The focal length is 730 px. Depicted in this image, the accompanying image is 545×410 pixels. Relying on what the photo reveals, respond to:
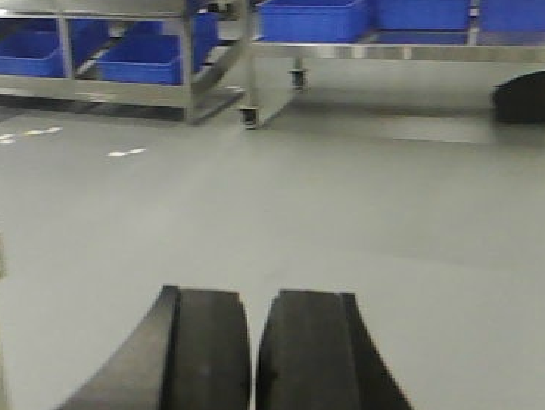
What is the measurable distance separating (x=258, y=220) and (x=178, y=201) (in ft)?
1.069

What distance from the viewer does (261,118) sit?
3269 mm

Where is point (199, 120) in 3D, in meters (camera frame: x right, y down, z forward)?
(-0.332, -0.386, 3.285)

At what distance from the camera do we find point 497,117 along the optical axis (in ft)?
10.303

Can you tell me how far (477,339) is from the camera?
166.7cm

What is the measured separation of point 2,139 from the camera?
3.097 m

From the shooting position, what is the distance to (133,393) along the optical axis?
0.087m

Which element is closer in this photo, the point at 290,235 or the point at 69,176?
the point at 290,235

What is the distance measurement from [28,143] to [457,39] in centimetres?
182.5

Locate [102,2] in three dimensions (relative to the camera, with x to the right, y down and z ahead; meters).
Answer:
(-0.745, -0.888, 3.129)

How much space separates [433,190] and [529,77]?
37.10 inches

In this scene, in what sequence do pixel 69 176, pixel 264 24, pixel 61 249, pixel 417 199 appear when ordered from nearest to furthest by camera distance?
pixel 61 249 → pixel 417 199 → pixel 69 176 → pixel 264 24

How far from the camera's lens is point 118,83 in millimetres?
3266

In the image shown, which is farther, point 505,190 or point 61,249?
point 505,190

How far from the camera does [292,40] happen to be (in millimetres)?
3013

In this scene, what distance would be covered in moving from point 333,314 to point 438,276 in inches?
73.88

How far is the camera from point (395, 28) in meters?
3.155

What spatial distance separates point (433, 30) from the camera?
3103 millimetres

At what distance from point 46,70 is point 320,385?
3.546 m

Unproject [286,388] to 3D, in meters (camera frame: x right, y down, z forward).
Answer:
(0.002, 0.022, 0.090)

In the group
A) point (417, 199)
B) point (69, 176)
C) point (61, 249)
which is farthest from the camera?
point (69, 176)

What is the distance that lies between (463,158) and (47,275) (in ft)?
5.066

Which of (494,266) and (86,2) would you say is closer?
(494,266)
